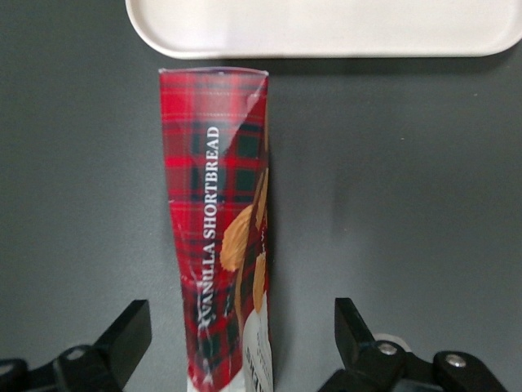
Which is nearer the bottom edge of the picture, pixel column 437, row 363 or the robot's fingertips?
pixel column 437, row 363
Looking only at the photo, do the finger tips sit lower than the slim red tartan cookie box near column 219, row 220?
yes
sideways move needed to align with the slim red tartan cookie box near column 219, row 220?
0.4 centimetres to the left
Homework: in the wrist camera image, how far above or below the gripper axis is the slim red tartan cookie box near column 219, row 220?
5.3 centimetres up
